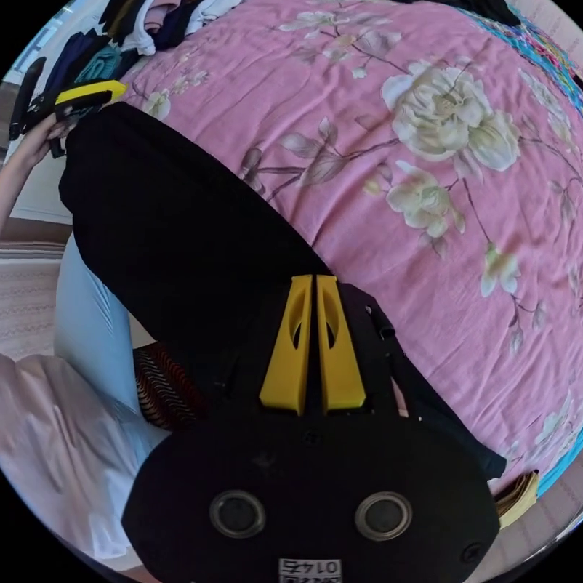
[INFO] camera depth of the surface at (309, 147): 15.6 cm
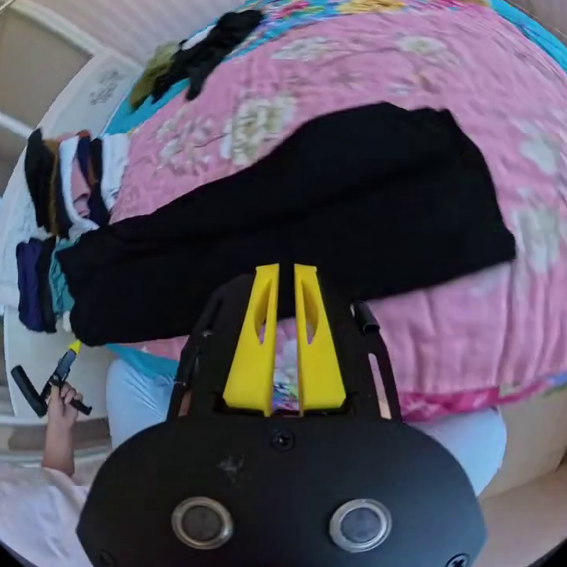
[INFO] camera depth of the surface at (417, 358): 18.1 cm
